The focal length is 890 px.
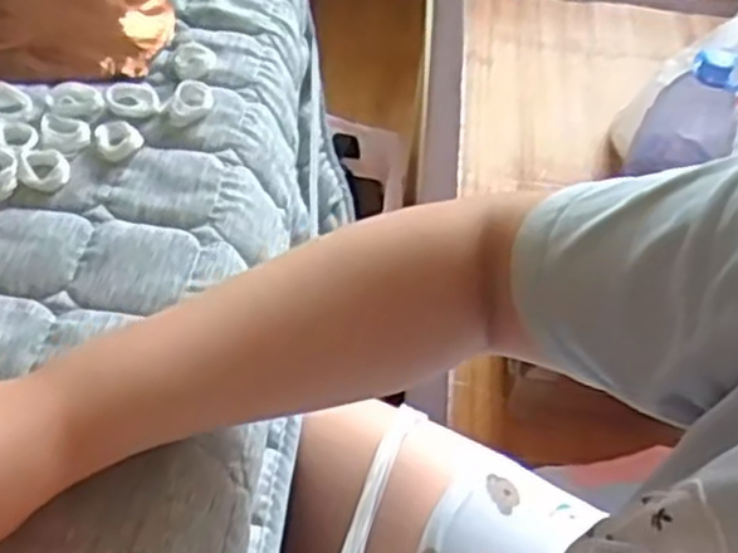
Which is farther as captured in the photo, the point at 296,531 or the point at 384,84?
the point at 384,84

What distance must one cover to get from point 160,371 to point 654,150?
77.8 centimetres

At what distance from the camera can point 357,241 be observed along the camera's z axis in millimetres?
425

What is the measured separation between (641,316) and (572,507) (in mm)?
338

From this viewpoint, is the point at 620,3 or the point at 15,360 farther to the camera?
the point at 620,3

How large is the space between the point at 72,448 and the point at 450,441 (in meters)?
0.379

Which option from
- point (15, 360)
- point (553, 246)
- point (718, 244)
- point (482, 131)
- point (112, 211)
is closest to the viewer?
point (718, 244)

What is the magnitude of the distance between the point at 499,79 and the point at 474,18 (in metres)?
0.138

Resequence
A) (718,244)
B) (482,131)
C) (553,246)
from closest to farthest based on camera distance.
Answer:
(718,244)
(553,246)
(482,131)

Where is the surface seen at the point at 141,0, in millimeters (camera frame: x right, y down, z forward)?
(-165, -201, 652)

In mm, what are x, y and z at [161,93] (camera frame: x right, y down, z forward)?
(-136, -120, 589)

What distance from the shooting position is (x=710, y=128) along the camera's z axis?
0.995m

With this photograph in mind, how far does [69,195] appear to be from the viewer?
536 mm

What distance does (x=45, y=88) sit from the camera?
0.583 metres

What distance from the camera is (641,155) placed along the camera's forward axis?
1034mm

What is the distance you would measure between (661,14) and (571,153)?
0.354m

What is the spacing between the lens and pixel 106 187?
0.540 metres

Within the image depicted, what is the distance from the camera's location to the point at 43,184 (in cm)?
53.4

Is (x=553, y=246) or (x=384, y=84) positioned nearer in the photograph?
(x=553, y=246)

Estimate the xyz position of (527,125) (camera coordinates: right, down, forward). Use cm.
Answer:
(20.2, -19.4, 113.7)

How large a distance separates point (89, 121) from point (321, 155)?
1.004 feet

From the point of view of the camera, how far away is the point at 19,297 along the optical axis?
19.28 inches

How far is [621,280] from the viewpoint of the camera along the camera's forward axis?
368 mm
